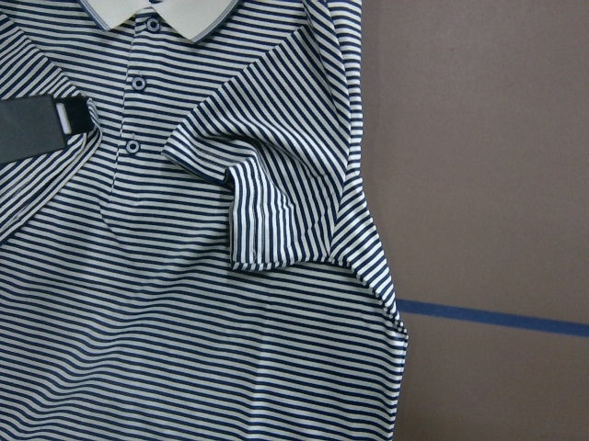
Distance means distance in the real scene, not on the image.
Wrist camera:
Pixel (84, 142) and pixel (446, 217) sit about 290 millimetres from each other.
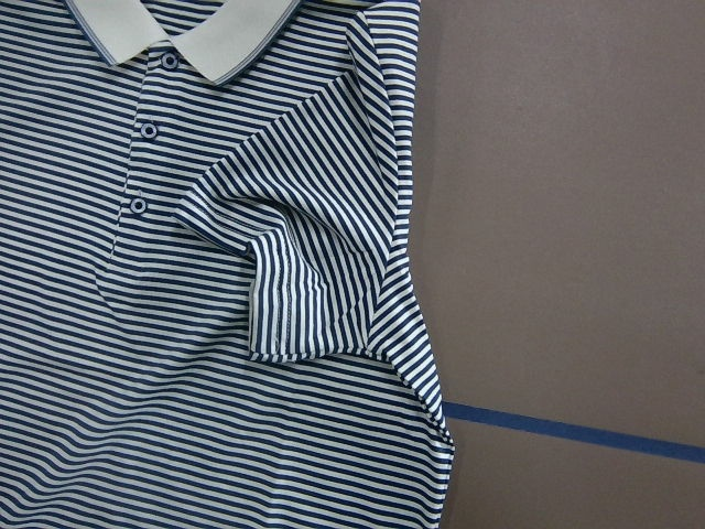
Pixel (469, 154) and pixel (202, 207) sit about 177 millimetres from each other.
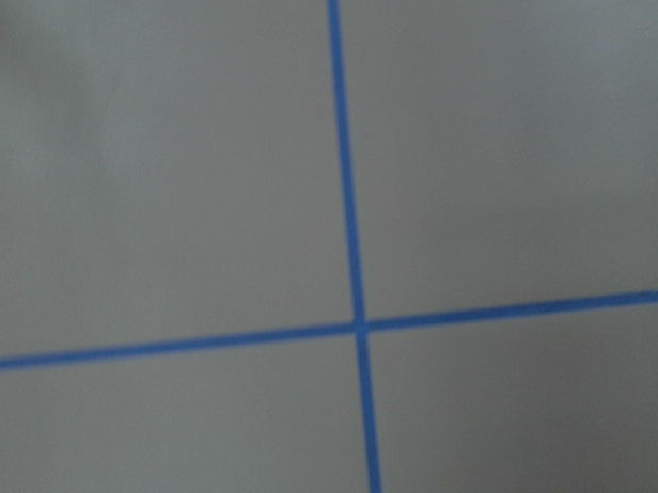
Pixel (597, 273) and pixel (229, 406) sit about 315 millimetres from each other.
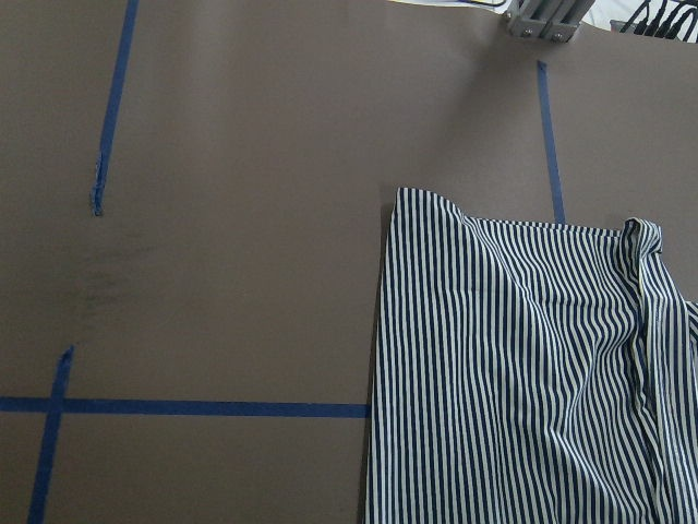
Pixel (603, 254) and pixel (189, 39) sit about 424 millimetres from each other.
